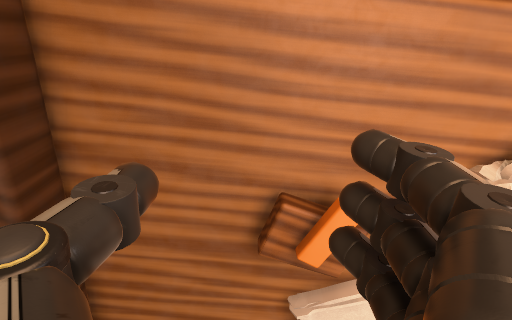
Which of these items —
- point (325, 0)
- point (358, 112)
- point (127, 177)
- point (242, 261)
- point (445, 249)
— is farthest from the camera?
point (242, 261)

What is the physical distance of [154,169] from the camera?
1.749 ft

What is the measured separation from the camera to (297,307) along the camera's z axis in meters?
0.640

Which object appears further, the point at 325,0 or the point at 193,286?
the point at 193,286

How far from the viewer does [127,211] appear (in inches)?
4.85

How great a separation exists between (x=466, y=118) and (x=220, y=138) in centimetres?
43.0

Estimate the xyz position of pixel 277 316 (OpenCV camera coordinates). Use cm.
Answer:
(5.3, 38.5, 70.1)

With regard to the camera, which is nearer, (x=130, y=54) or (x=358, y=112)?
(x=130, y=54)

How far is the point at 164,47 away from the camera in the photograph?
0.445 m

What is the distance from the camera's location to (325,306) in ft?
2.062

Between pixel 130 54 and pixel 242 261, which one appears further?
pixel 242 261

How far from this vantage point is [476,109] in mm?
488

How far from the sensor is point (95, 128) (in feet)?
1.639

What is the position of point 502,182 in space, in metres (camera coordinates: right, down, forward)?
(0.422, 0.039, 0.488)

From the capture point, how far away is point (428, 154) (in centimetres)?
11.6

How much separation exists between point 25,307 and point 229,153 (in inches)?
17.87

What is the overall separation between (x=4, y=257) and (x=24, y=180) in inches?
17.94

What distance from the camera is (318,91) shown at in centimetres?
47.4

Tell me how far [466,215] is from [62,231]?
124 millimetres

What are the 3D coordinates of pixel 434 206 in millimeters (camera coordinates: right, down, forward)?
(60, 16, 96)

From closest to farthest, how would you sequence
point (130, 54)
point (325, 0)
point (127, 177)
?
point (127, 177), point (325, 0), point (130, 54)

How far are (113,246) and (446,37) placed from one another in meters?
0.529

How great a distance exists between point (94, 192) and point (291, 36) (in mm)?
398
